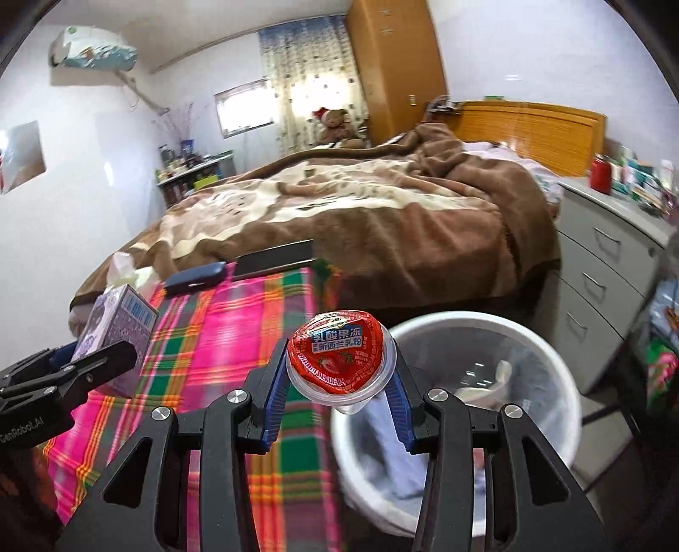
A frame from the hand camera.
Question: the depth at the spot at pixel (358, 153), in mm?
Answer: About 1423 millimetres.

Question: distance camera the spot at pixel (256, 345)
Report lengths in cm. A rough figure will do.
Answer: Roughly 31 centimetres.

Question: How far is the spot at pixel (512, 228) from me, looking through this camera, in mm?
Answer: That's 571 millimetres.

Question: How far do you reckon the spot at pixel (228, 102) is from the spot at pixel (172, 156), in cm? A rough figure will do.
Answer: Straight line: 81 centimetres.

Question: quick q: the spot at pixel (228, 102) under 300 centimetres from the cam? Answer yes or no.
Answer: yes

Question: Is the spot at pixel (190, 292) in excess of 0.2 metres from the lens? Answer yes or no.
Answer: yes

